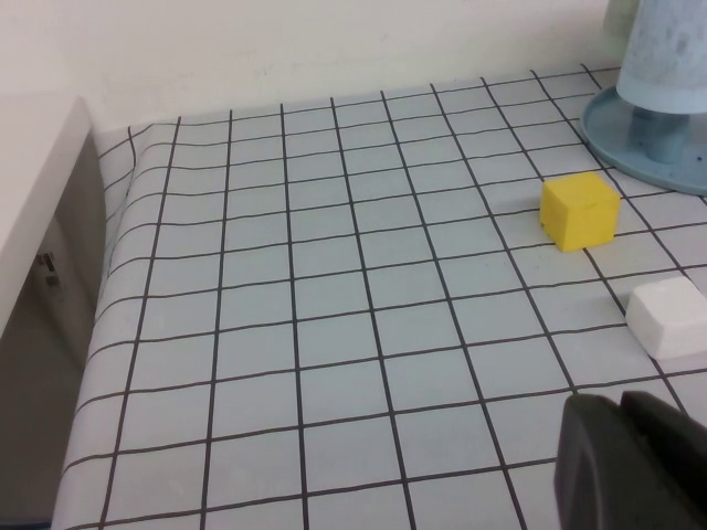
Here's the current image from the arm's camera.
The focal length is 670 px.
[INFO] the yellow cube at pixel 580,204 depth estimate (centimeters): 47.2
[INFO] the yellow cube at pixel 580,204 - width (centimeters): 5.7
